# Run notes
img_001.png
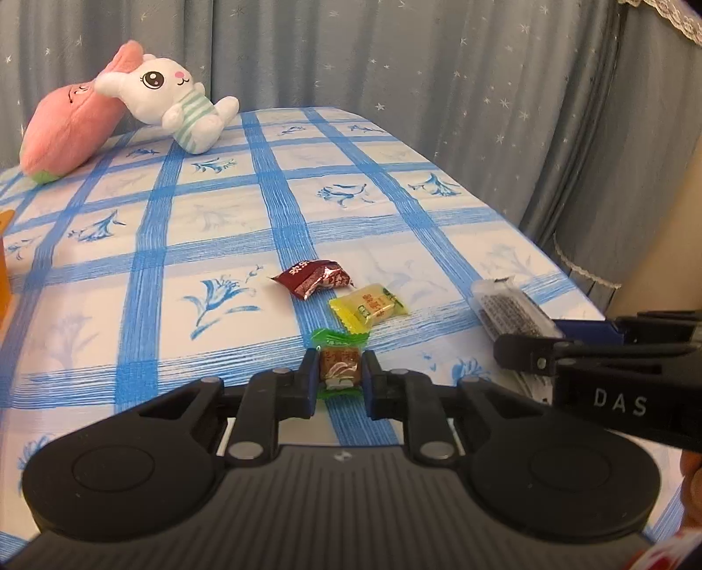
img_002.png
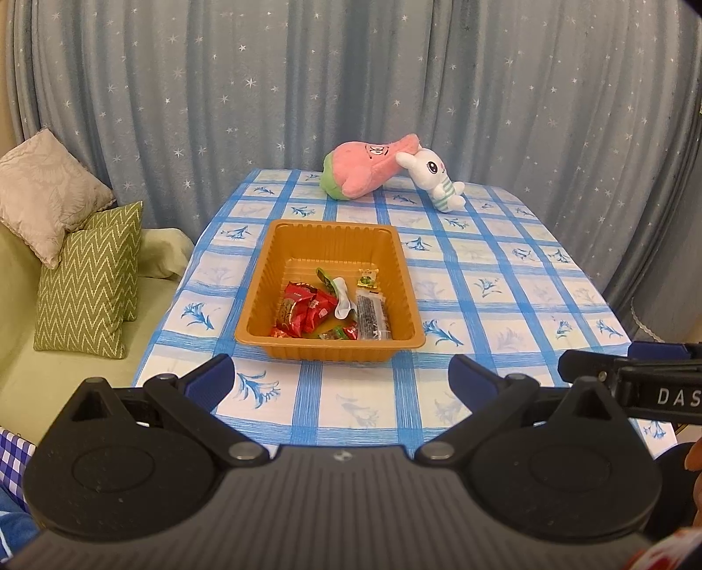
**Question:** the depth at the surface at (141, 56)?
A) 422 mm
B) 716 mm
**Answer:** B

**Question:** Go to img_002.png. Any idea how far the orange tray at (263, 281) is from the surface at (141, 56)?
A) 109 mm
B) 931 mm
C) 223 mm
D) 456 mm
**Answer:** B

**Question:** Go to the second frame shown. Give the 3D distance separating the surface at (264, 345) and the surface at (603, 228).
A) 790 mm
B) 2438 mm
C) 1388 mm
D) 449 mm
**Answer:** C

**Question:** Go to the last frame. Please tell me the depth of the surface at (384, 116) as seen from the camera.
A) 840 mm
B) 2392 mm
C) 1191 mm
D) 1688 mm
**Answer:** A

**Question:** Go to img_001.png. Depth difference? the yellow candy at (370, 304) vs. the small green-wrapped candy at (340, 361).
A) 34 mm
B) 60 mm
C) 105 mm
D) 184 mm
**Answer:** B

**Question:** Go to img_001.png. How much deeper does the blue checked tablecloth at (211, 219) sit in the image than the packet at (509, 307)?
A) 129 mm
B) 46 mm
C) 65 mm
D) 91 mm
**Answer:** D

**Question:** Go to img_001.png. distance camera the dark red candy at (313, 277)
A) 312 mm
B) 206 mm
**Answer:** B

